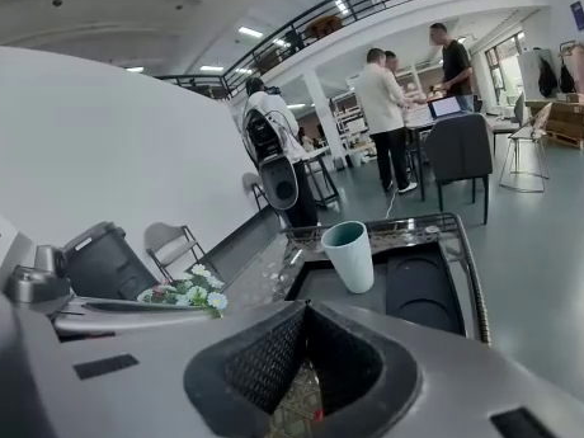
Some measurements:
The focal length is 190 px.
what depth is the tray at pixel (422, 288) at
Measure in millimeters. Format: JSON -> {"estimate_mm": 262}
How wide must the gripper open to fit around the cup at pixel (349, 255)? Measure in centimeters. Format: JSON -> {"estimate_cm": 6.7}
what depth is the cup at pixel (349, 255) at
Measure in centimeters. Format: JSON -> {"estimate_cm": 29.1}
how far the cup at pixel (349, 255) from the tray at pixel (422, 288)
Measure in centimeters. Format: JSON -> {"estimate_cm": 12.9}
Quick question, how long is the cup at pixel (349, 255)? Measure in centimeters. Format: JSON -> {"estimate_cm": 13.3}
